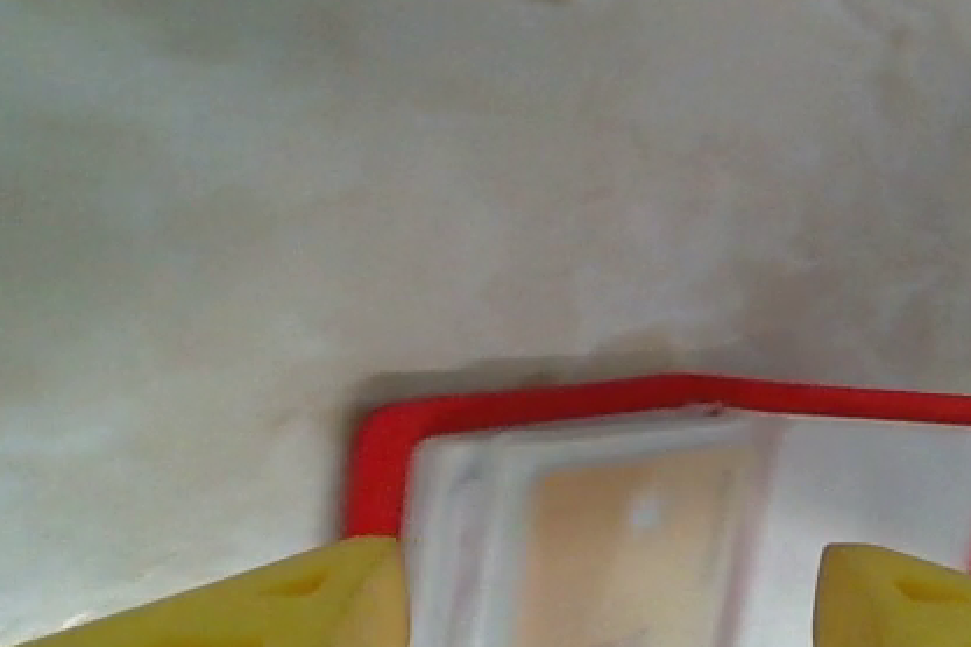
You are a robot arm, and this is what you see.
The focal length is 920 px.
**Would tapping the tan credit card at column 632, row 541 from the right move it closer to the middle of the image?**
yes

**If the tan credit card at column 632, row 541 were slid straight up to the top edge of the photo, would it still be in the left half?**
no

